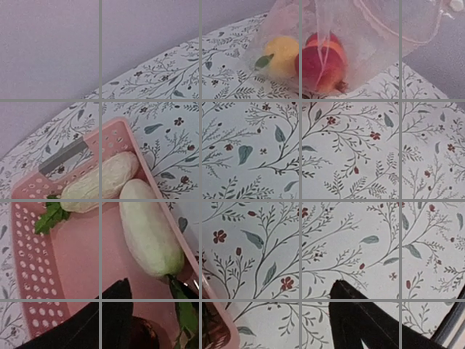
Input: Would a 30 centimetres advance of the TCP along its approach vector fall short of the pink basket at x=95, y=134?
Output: no
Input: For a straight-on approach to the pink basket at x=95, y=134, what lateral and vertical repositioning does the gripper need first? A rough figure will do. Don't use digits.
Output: left seventeen centimetres, then up one centimetre
